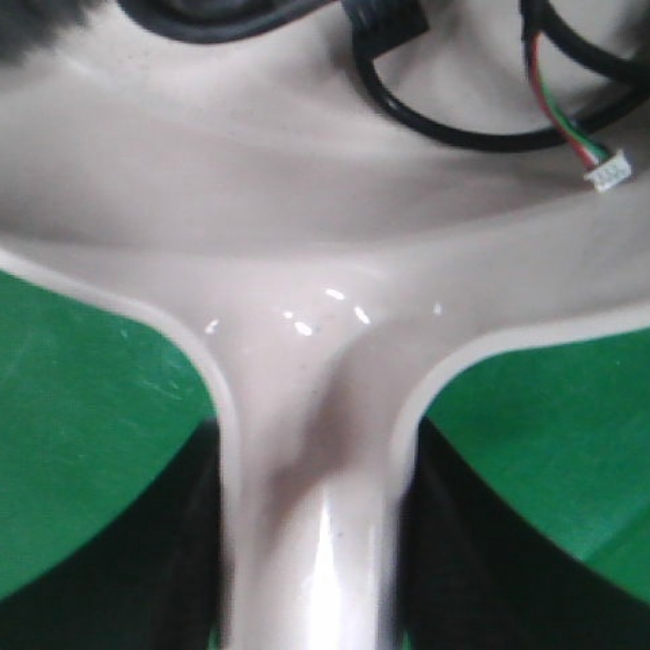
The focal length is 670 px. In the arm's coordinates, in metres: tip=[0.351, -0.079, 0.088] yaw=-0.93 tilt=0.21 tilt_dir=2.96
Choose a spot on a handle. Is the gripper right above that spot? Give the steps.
Handle: at (316, 515)
Going straight down, the gripper lands at: (318, 460)
Offset right in the image: about 0.003 m
Offset up in the image: about 0.012 m, after correcting for the viewing angle (in raw pixels, the point is below the landing spot)
Image right, in the arm's axes = (cos(yaw), sin(yaw)) = (cos(-0.93), sin(-0.93)) = (0.598, -0.802)
Image up, in the arm's axes = (-sin(yaw), cos(yaw)) = (0.802, 0.598)
Move = offset right * image right + offset up * image up = 0.003 * (0.598, -0.802) + 0.012 * (0.802, 0.598) = (0.011, 0.005) m
Target = tip + move = (0.351, -0.079) + (0.011, 0.005) = (0.362, -0.074) m
Distance to move = sqrt(0.011^2 + 0.005^2) = 0.012 m
Lined up (within 0.02 m)? 0.012 < 0.02, so yes
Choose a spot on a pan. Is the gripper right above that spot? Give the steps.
Pan: at (240, 178)
Going straight down, the gripper lands at: (318, 460)
Offset right in the image: about -0.023 m
Offset up in the image: about 0.037 m
Image right, in the arm's axes = (cos(yaw), sin(yaw)) = (cos(-0.93), sin(-0.93)) = (0.598, -0.802)
Image up, in the arm's axes = (-sin(yaw), cos(yaw)) = (0.802, 0.598)
Move = offset right * image right + offset up * image up = -0.023 * (0.598, -0.802) + 0.037 * (0.802, 0.598) = (0.016, 0.041) m
Target = tip + move = (0.351, -0.079) + (0.016, 0.041) = (0.367, -0.038) m
Distance to move = sqrt(0.016^2 + 0.041^2) = 0.044 m
Lined up (within 0.02 m)? 0.044 >= 0.02, so no
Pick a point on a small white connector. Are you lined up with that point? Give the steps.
Small white connector: at (607, 171)
Going straight down, the gripper lands at: (318, 460)
Offset right in the image: about 0.046 m
Offset up in the image: about 0.047 m
Image right, in the arm's axes = (cos(yaw), sin(yaw)) = (cos(-0.93), sin(-0.93)) = (0.598, -0.802)
Image up, in the arm's axes = (-sin(yaw), cos(yaw)) = (0.802, 0.598)
Move = offset right * image right + offset up * image up = 0.046 * (0.598, -0.802) + 0.047 * (0.802, 0.598) = (0.065, -0.009) m
Target = tip + move = (0.351, -0.079) + (0.065, -0.009) = (0.416, -0.088) m
Distance to move = sqrt(0.065^2 + (-0.009)^2) = 0.066 m
Lined up (within 0.02 m)? 0.066 >= 0.02, so no
